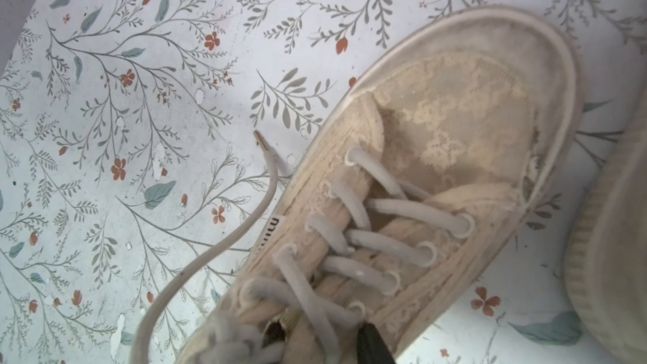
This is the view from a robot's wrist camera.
the shoe near [641, 256] camera range (cm) = 9.2
end effector aim correction toward the shoe near [641, 256] (cm) = right: 10.7 and up: 2.6
